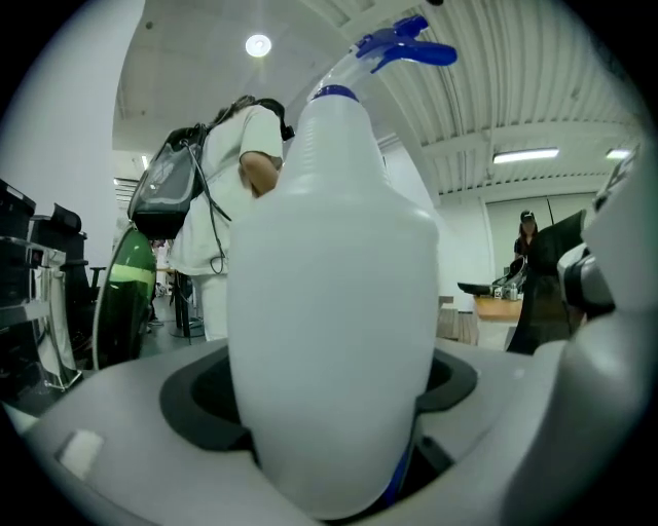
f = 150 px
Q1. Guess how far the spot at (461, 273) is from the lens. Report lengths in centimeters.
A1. 284.3 cm.

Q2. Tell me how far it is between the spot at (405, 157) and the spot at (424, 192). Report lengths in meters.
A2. 1.201 m.

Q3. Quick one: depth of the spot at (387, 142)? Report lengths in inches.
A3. 143.0 in.

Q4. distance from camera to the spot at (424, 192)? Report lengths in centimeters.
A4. 336.4 cm.

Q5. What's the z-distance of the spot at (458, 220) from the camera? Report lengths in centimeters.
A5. 288.6 cm.

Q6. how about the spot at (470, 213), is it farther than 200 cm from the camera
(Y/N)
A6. Y.

